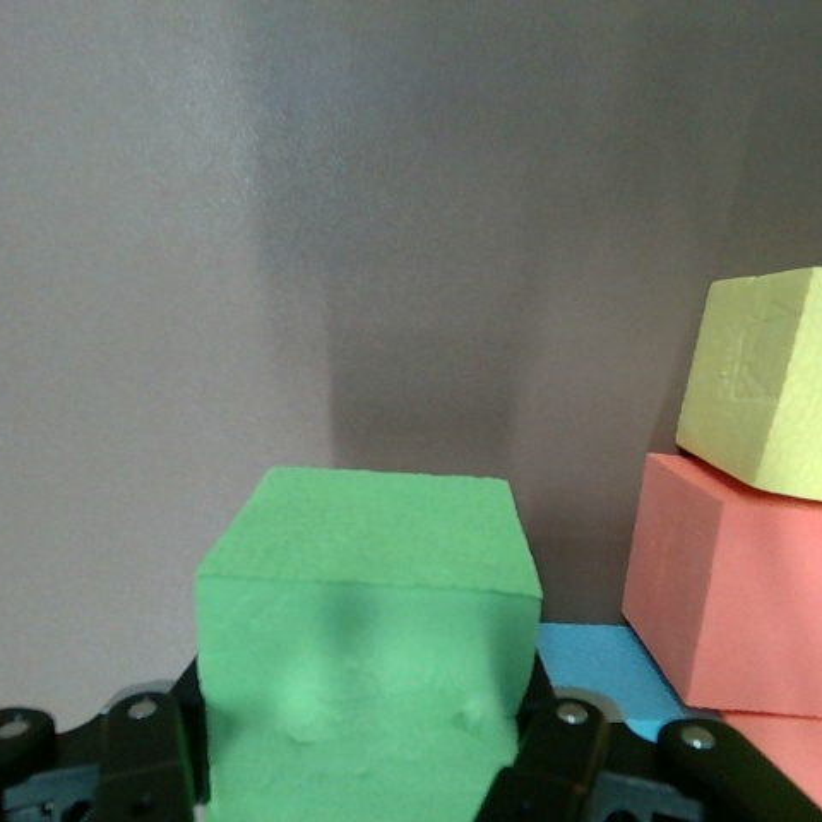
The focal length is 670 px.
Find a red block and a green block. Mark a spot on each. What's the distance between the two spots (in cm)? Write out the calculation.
Red block: at (766, 600), depth ~ 18.4 cm
Green block: at (370, 600), depth ~ 11.2 cm
Difference in the image plane ~ 10.7 cm
Depth difference = 18.4 - 11.2 = 7.2 cm
Straight-line distance = sqrt(difference in the image plane**2 + depth difference**2) = sqrt(10.7**2 + 7.2**2) = 12.9 cm
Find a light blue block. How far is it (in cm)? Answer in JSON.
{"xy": [607, 660], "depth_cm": 22.3}
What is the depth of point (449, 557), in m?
0.123
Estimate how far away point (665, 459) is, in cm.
22.9
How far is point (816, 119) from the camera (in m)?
0.219
